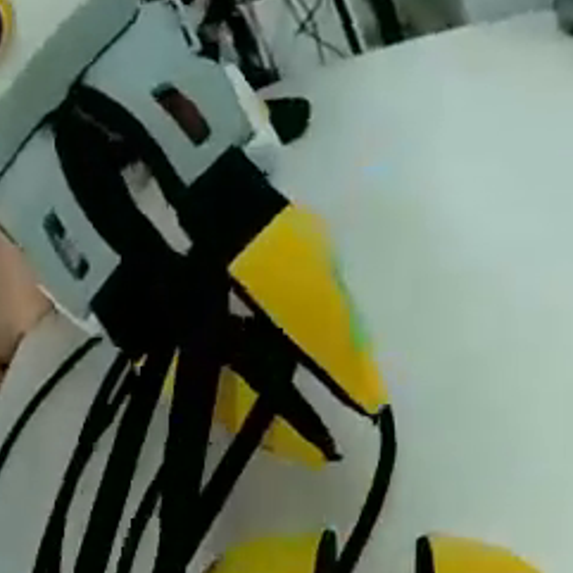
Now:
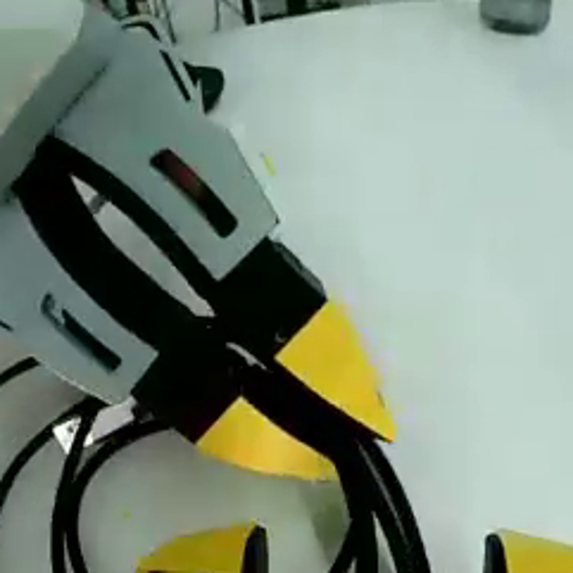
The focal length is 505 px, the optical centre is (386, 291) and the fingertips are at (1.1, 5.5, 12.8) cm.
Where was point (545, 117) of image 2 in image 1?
out of view
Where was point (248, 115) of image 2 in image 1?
[332, 140]
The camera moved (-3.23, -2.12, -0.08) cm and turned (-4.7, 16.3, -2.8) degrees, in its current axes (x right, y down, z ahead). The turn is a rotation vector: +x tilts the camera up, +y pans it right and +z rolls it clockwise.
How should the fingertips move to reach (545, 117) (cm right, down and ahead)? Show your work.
Same point in image 1: out of view, so can't triangulate
Depth by eye ≈ 29.5 cm
Right of the camera ≈ 10.1 cm
Down from the camera ≈ -11.0 cm
Offset = (right, down, depth) - fingertips = (10.1, -11.0, 29.5) - (1.1, 5.5, 12.8) = (9.0, -16.5, 16.7) cm
Would the fingertips close on that exact spot? no
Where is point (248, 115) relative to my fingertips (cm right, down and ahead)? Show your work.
Same point in image 1: (332, 140)
Lens distortion: too large to triangulate
Depth by eye ≈ 30.8 cm
Right of the camera ≈ -9.0 cm
Down from the camera ≈ -11.5 cm
Offset = (right, down, depth) - fingertips = (-9.0, -11.5, 30.8) - (1.1, 5.5, 12.8) = (-10.1, -17.0, 18.0) cm
Would the fingertips close on that exact spot? no
